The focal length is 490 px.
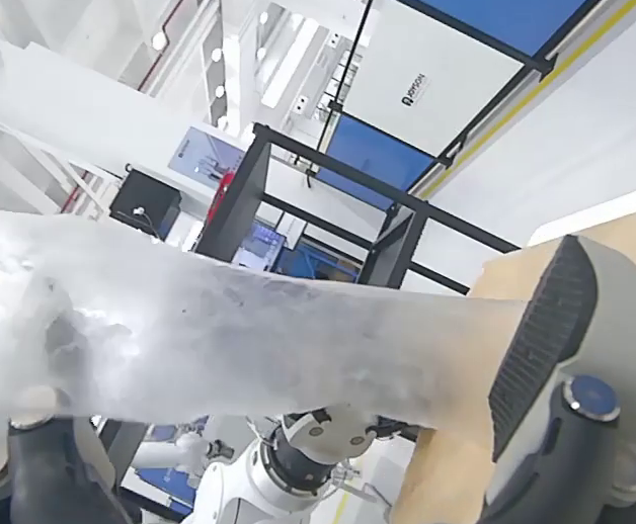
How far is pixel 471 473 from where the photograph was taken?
1.058 ft

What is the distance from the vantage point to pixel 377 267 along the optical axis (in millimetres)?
1119

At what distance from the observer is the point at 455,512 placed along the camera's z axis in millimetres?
321

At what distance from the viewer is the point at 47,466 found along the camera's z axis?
0.07m

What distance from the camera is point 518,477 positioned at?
0.07 meters

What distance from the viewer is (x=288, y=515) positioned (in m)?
0.42

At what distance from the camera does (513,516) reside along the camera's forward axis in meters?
0.07

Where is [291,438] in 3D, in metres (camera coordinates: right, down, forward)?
(-0.023, 0.137, 0.388)

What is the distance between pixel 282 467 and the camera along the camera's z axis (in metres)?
0.41

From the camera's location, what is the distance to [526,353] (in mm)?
91
